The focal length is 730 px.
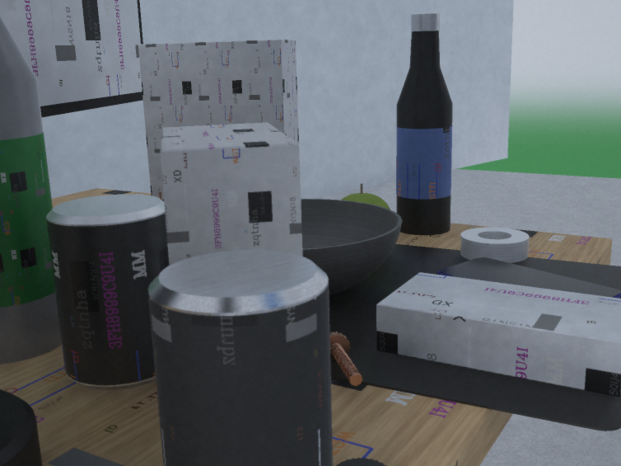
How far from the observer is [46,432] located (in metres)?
0.40

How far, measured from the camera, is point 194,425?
250mm

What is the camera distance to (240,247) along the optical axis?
0.34m

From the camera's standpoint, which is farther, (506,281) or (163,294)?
(506,281)

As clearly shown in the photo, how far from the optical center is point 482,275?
616 mm

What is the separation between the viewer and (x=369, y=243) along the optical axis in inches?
21.65

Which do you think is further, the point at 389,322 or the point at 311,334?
the point at 389,322

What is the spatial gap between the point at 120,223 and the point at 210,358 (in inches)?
7.96

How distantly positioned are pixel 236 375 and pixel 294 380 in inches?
0.82

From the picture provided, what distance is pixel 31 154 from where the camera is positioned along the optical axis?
1.575 ft

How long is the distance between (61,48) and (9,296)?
41.4 centimetres

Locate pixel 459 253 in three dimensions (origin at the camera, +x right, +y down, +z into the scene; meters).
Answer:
(0.146, 0.020, 0.713)

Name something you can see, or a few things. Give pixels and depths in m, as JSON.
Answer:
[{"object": "bolt", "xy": [343, 359], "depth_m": 0.448}, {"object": "can", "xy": [107, 285], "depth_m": 0.427}, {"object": "bottle", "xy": [424, 136], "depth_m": 0.764}]

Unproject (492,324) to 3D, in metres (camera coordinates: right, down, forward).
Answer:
(0.112, 0.056, 0.445)

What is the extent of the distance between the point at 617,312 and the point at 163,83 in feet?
1.87

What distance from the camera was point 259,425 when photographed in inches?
9.72

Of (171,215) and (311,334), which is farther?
(171,215)

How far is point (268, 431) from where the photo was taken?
0.25 m
